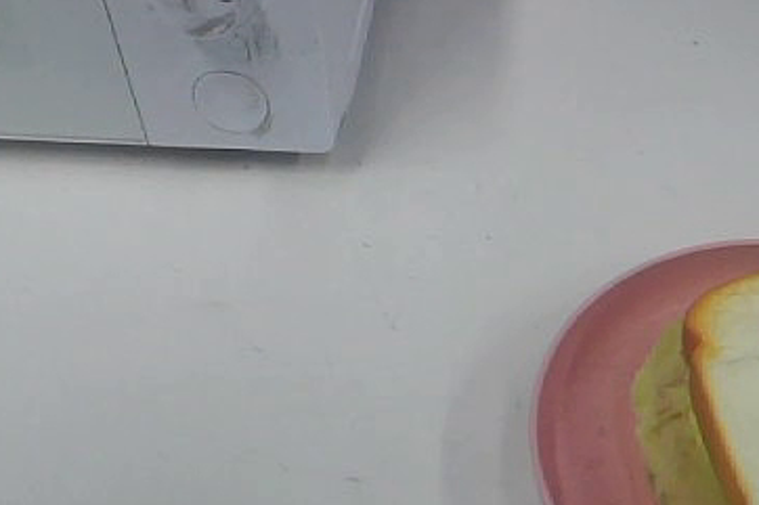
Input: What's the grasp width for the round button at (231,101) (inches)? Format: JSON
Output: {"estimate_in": 1.4}
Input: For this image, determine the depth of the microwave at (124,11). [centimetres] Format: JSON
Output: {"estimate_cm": 46.3}
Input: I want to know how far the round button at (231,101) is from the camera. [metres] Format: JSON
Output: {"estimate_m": 0.496}
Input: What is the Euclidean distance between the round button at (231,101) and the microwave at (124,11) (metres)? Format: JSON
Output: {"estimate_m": 0.060}
